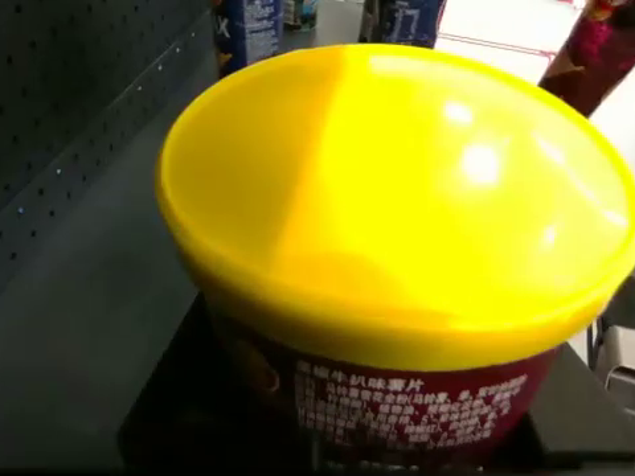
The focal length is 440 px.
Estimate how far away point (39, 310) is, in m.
0.322
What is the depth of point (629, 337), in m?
0.429
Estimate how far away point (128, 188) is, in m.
0.417
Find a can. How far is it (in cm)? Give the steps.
Location: (252, 48)
Endpoints: (216, 38), (281, 38)
Span in the image = 281 - 216 = 65 px
Physical span ≈ 6.1 cm
Distance = focal length * physical span / span in the image = 440 * 6.1 / 65 = 41.3 cm
